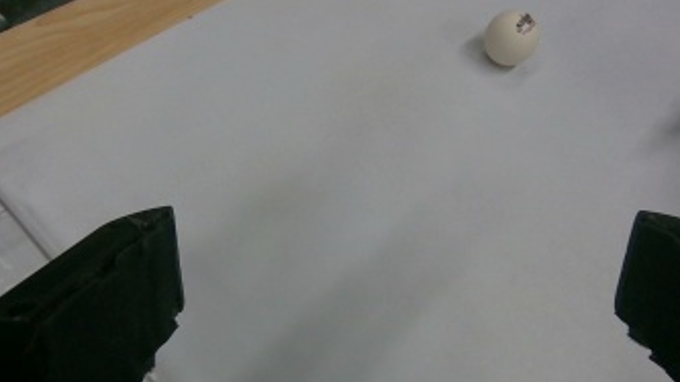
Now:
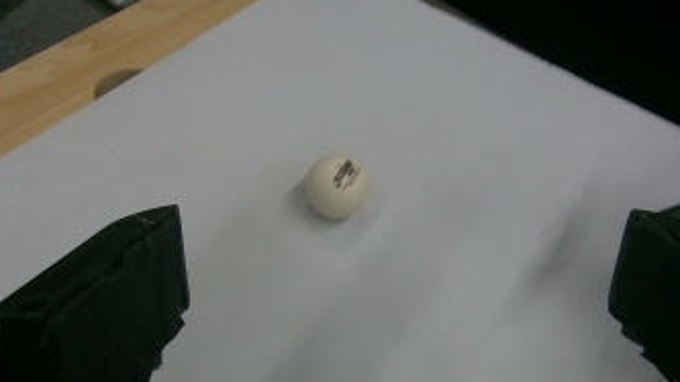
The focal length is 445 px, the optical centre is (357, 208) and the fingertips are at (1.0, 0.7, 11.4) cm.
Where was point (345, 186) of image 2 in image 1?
[525, 32]
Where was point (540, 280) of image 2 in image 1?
[667, 138]
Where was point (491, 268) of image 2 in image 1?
[626, 124]
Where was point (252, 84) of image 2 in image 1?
out of view
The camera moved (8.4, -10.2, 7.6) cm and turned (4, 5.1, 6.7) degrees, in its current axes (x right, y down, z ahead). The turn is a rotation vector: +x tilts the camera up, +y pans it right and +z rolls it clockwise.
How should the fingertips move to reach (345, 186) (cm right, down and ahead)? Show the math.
Match in image 1: (525, 32)
Lens distortion: small
With the camera's turn undone = (525, 32) rotated by (-4, -5.1, -6.7) degrees = (459, 56)
Parallax in y = 56 - 186 = -130 px
Pixels from centre = 56 - 208 = -152 px
Depth = (focal length * move down - pixels from centre * move ahead) / parallax = (445 * (-10.2) - (-152) * 7.6) / (-130) = (-4539 - (-1155.2)) / (-130) = -3383.8 / (-130) = 26.0 cm
Right of the camera = (x - centre x) * depth / focal length = (345 - 357) * 26.0 / 445 = -0.7 cm
Down from the camera = (y - centre y) * depth / focal length = (186 - 208) * 26.0 / 445 = -1.3 cm
Offset = (right, down, depth) - fingertips = (-0.7, -1.3, 26.0) - (1.0, 0.7, 11.4) = (-1.7, -2.0, 14.6) cm
Between the fingers? no
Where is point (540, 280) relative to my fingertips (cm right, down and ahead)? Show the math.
Match in image 1: (667, 138)
Lens distortion: small
With the camera's turn undone = (667, 138) rotated by (-4, -5.1, -6.7) degrees = (601, 141)
Parallax in y = 141 - 280 = -139 px
Pixels from centre = 141 - 208 = -67 px
Depth = (focal length * move down - pixels from centre * move ahead) / parallax = (445 * (-10.2) - (-67) * 7.6) / (-139) = (-4539 - (-509.2)) / (-139) = -4029.8 / (-139) = 29.0 cm
Right of the camera = (x - centre x) * depth / focal length = (540 - 357) * 29.0 / 445 = 11.9 cm
Down from the camera = (y - centre y) * depth / focal length = (280 - 208) * 29.0 / 445 = 4.7 cm
Offset = (right, down, depth) - fingertips = (11.9, 4.7, 29.0) - (1.0, 0.7, 11.4) = (10.9, 4.0, 17.6) cm
Between the fingers? no
